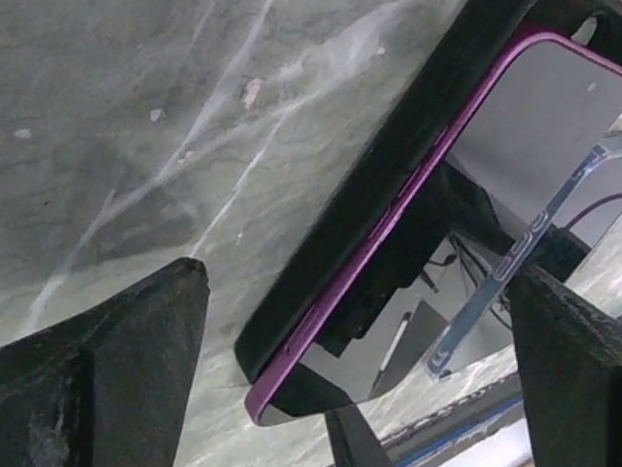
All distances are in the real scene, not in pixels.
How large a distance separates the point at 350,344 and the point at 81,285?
0.287ft

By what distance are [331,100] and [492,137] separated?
0.145ft

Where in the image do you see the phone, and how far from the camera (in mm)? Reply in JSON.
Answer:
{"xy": [506, 175], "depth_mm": 186}

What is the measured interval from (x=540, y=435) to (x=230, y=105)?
0.282 ft

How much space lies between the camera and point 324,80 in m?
0.15

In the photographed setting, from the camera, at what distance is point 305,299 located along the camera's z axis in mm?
189

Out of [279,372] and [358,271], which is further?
[279,372]

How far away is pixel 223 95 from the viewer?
5.25 inches

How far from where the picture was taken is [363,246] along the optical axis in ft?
0.58

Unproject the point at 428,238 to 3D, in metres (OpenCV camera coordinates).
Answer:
(0.033, 0.001, 0.187)

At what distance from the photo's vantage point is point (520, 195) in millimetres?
201

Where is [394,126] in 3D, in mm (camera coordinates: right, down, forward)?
(21, -27, 166)

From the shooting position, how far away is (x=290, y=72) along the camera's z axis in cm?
13.9

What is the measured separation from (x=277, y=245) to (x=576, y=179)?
124mm

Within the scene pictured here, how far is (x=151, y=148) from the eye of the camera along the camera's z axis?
0.439ft

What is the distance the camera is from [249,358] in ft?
0.68

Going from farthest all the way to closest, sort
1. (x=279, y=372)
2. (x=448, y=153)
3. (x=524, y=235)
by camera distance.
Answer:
(x=524, y=235), (x=279, y=372), (x=448, y=153)

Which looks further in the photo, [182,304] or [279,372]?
[279,372]
